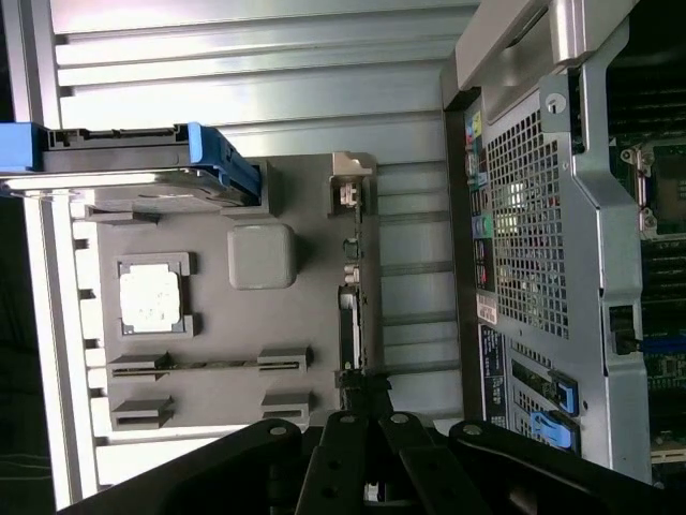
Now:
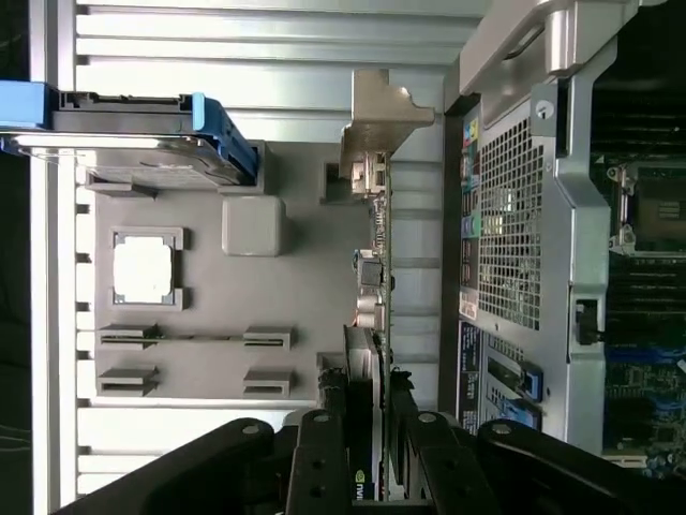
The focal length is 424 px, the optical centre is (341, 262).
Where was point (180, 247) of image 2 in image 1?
[187, 272]
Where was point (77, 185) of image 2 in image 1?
[73, 219]
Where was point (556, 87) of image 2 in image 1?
[566, 77]
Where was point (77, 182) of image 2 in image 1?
[73, 217]
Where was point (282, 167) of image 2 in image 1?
[286, 182]
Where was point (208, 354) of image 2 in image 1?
[223, 380]
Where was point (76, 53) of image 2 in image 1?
[59, 84]
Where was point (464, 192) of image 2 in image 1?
[472, 191]
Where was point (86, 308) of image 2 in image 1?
[94, 345]
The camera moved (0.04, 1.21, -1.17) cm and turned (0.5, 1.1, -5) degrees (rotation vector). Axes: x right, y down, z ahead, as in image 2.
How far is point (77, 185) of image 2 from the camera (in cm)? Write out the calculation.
Same point in image 1: (73, 219)
Lens distortion: small
Corrected for the turn = (73, 219) rotated by (-0.5, -1.1, 5) degrees = (66, 198)
Parallax in y = 198 - 185 = 13 px
Pixels from centre = 198 - 262 = -64 px
Depth = (focal length * move down - pixels from centre * move ahead) / parallax = (424 * 1.21 - (-64) * (-1.17)) / 13 = (513.04 - 74.88) / 13 = 438.16 / 13 = 33.7 cm
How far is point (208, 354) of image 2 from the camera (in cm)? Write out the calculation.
Same point in image 1: (223, 380)
Lens distortion: small
Corrected for the turn = (223, 380) rotated by (-0.5, -1.1, 5) degrees = (204, 373)
Parallax in y = 373 - 354 = 19 px
Pixels from centre = 373 - 262 = 111 px
Depth = (focal length * move down - pixels from centre * move ahead) / parallax = (424 * 1.21 - 111 * (-1.17)) / 19 = (513.04 - (-129.87)) / 19 = 642.91 / 19 = 33.8 cm
